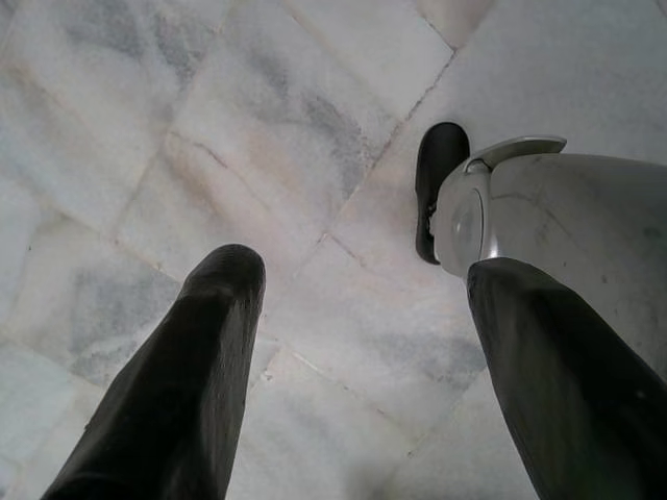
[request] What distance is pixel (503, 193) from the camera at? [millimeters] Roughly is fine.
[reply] 227 mm.
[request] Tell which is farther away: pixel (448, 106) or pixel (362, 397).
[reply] Pixel (362, 397).
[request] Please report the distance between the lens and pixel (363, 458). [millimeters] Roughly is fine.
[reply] 681 mm.
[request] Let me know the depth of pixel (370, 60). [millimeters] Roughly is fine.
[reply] 562 mm.
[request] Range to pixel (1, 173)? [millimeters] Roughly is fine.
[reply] 659 mm.
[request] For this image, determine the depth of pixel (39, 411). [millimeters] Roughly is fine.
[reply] 752 mm.
